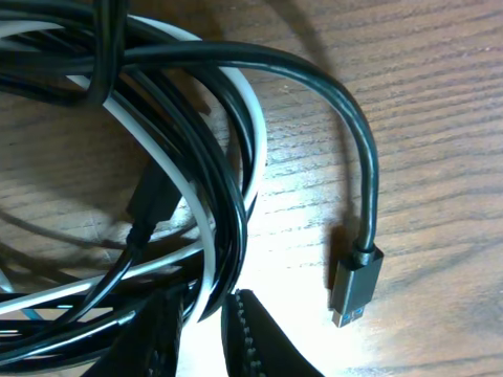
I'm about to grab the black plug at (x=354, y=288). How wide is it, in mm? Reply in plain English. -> The physical width of the black plug at (x=354, y=288) comes out to 15 millimeters.
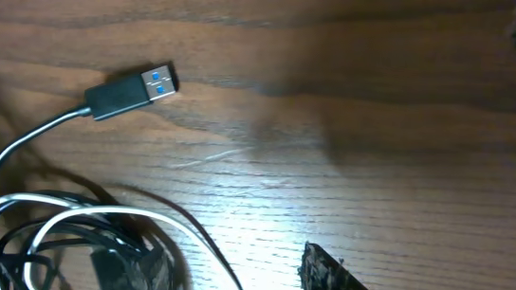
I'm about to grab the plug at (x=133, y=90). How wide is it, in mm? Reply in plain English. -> The physical width of the plug at (x=133, y=90) comes out to 15 millimeters.
